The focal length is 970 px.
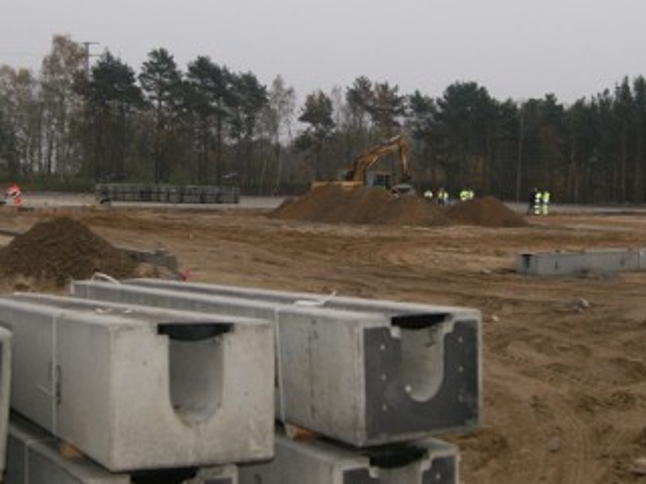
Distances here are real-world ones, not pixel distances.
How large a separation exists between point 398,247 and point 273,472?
2309 centimetres

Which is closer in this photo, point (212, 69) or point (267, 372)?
point (267, 372)

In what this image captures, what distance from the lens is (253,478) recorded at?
17.0 feet

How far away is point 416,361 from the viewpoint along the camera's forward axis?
478 cm

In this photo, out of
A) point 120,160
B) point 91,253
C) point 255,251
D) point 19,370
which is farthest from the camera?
point 120,160

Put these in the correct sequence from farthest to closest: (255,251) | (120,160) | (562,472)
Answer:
1. (120,160)
2. (255,251)
3. (562,472)

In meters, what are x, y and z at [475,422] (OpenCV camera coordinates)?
(0.76, 0.90, 4.81)

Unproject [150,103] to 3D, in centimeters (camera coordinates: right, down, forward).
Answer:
(-1311, -1051, 7404)

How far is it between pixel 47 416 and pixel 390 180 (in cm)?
3916

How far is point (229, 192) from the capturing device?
57.5 metres

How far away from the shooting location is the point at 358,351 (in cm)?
444

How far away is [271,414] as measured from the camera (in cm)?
428

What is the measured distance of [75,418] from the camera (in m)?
4.32

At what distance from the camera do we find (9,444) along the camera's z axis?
16.8 feet

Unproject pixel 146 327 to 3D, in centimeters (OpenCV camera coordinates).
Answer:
(-73, 35, 402)

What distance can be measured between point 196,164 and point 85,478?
76.3 metres

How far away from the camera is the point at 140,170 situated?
75.5m

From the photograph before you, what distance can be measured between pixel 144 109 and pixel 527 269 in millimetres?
57315

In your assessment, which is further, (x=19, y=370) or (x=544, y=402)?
(x=544, y=402)

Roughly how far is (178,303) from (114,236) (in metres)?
19.4

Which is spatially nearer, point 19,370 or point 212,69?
point 19,370

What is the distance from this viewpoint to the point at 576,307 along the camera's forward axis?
49.6 ft

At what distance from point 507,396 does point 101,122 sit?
67107 millimetres
